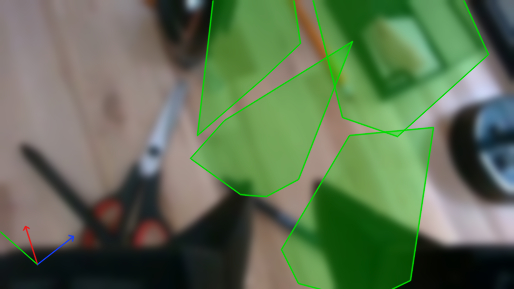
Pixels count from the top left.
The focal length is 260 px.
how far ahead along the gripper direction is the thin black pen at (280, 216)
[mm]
113mm.
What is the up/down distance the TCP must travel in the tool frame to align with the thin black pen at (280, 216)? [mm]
Down by 95mm.
